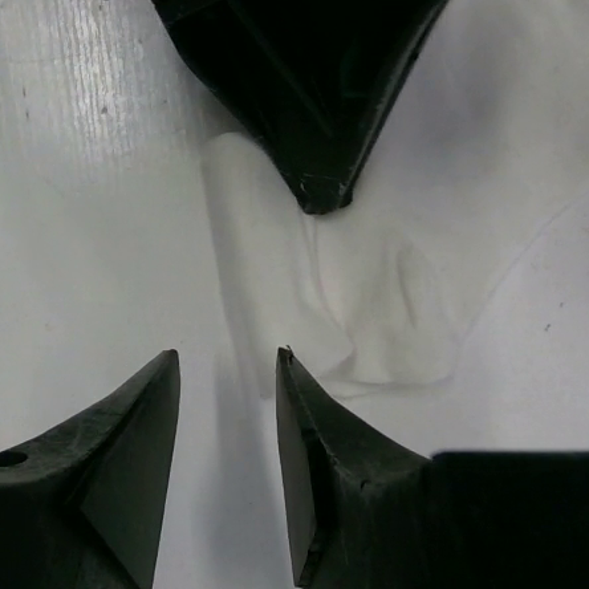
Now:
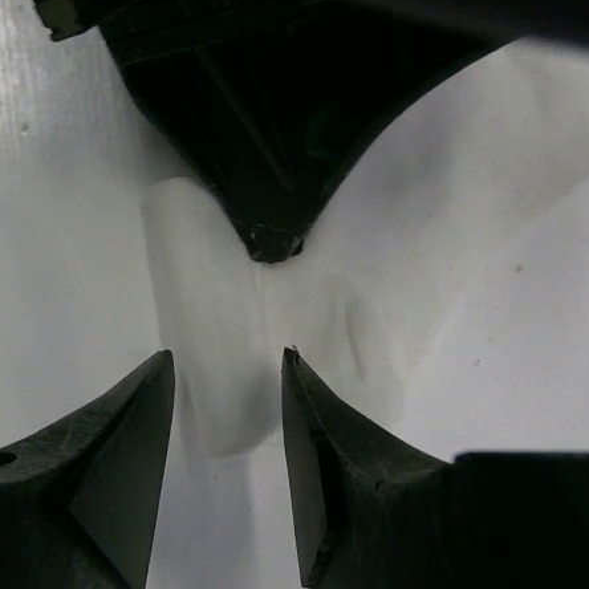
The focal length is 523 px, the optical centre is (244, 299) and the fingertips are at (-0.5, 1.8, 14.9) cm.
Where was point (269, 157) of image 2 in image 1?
[310, 104]
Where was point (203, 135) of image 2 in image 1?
[250, 92]
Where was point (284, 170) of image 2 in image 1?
[324, 115]
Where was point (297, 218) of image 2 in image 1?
[340, 163]
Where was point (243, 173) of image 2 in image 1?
[287, 123]
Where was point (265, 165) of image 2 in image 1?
[307, 112]
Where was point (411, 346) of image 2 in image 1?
[468, 300]
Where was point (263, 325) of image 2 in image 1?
[315, 276]
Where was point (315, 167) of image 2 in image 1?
[353, 111]
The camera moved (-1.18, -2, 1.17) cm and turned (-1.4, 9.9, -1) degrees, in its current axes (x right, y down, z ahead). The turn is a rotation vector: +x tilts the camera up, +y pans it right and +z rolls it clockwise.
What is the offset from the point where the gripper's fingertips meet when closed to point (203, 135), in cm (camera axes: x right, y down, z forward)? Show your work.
Match in image 1: (250, 92)
Lens distortion: small
Without the rotation = (250, 92) rotated by (1.4, -9.9, 1) degrees = (162, 74)
Parallax in y = 74 − 135 = -61 px
Pixels from centre = 74 − 299 = -225 px
Depth = (focal length × move down − pixels from centre × move ahead) ÷ parallax = (523 × (-2) − (-225) × 1.17) ÷ (-61) = (-1046 − (-263.25)) ÷ (-61) = -782.75 ÷ (-61) = 12.8 cm
Right of the camera = (x − centre x) × depth ÷ focal length = (203 − 244) × 12.8 ÷ 523 = -1.0 cm
Down from the camera = (y − centre y) × depth ÷ focal length = (135 − 299) × 12.8 ÷ 523 = -4.0 cm
Offset = (right, down, depth) − fingertips = (-1.0, -4.0, 12.8) − (-0.5, 1.8, 14.9) = (-0.5, -5.8, -2.1) cm
Would the fingertips close on that exact spot? no
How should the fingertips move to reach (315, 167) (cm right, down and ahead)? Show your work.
Match in image 1: (353, 111)
Lens distortion: small
Without the rotation = (353, 111) rotated by (1.4, -9.9, 1) degrees = (265, 102)
Parallax in y = 102 − 167 = -65 px
Pixels from centre = 102 − 299 = -197 px
Depth = (focal length × move down − pixels from centre × move ahead) ÷ parallax = (523 × (-2) − (-197) × 1.17) ÷ (-65) = (-1046 − (-230.49)) ÷ (-65) = -815.51 ÷ (-65) = 12.5 cm
Right of the camera = (x − centre x) × depth ÷ focal length = (315 − 244) × 12.5 ÷ 523 = 1.7 cm
Down from the camera = (y − centre y) × depth ÷ focal length = (167 − 299) × 12.5 ÷ 523 = -3.2 cm
Offset = (right, down, depth) − fingertips = (1.7, -3.2, 12.5) − (-0.5, 1.8, 14.9) = (2.2, -5.0, -2.4) cm
Would the fingertips close on that exact spot? no
